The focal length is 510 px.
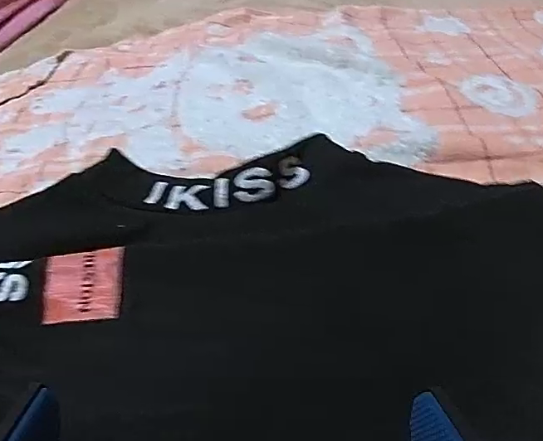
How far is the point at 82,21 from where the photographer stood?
2.431ft

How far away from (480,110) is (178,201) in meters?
0.23

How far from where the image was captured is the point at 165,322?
0.23 meters

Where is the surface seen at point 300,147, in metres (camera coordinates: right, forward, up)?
(0.018, 0.302, 0.044)

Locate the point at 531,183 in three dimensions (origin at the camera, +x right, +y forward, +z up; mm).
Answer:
(145, 257, 23)

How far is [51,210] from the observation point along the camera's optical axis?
293 mm

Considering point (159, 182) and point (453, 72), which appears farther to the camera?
point (453, 72)

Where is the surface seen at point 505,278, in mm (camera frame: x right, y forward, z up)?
(108, 217, -25)

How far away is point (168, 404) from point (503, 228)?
17.9 cm

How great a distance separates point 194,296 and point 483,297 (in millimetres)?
134

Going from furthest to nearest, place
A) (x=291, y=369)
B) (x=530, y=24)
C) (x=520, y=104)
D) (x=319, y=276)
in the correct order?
(x=530, y=24)
(x=520, y=104)
(x=319, y=276)
(x=291, y=369)

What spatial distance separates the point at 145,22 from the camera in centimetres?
65.7

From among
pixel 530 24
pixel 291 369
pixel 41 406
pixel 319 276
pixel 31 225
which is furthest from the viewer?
pixel 530 24

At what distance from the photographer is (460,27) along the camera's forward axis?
0.49 m

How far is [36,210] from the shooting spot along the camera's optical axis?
0.30 metres

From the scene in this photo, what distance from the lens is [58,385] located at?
20.6 cm

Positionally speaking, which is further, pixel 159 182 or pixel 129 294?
pixel 159 182

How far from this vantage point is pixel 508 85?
1.247 ft

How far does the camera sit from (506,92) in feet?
1.22

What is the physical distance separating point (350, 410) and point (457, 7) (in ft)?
1.75

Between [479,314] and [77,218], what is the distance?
22.5cm

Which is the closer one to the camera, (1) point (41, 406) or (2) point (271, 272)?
(1) point (41, 406)

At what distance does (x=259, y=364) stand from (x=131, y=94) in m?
0.33
